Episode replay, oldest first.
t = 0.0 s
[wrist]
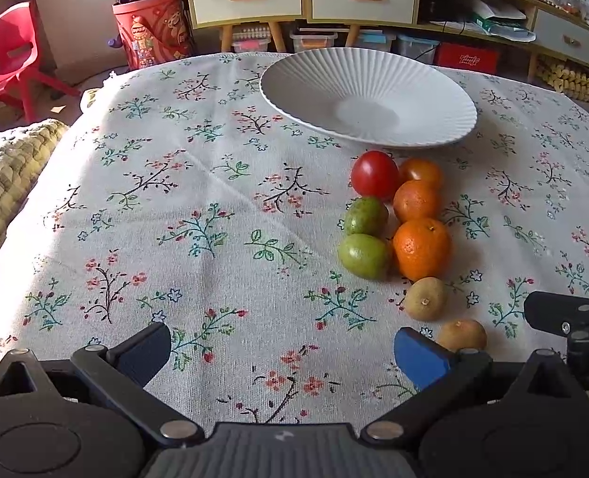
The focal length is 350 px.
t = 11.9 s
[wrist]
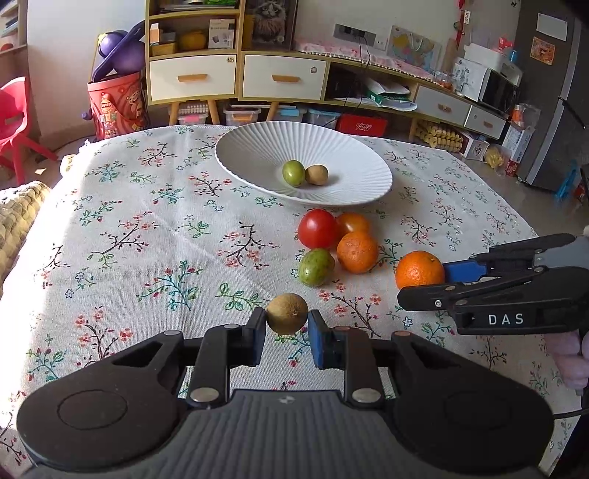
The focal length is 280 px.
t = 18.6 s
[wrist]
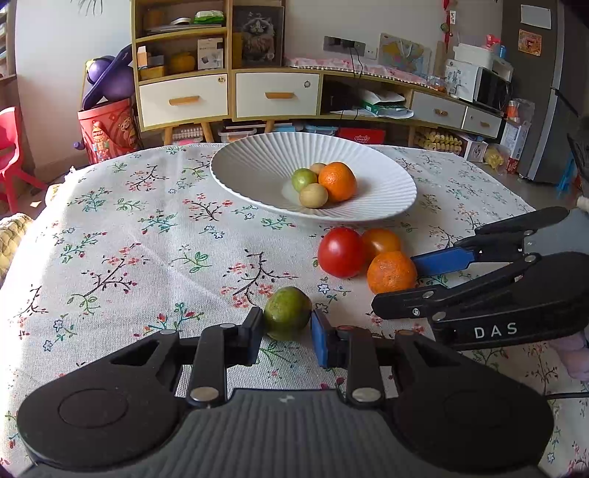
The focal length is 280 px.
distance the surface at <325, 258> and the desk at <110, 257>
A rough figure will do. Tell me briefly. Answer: That's roughly 0.17 meters.
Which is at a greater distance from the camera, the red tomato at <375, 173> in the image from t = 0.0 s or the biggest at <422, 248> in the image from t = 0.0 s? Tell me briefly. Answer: The red tomato is deeper.
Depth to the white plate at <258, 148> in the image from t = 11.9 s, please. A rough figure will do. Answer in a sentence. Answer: The camera is 0.33 meters from the white plate at <258, 148> in the image from t = 11.9 s.
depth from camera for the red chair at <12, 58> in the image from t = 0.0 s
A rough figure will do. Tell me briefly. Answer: The depth is 0.89 meters.
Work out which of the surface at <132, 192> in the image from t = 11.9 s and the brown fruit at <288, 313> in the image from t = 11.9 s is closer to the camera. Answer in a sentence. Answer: The brown fruit at <288, 313> in the image from t = 11.9 s is the nearer one.
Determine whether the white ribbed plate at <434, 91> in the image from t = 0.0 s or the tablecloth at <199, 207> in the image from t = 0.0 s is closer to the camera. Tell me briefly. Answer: The tablecloth is nearer the lens.
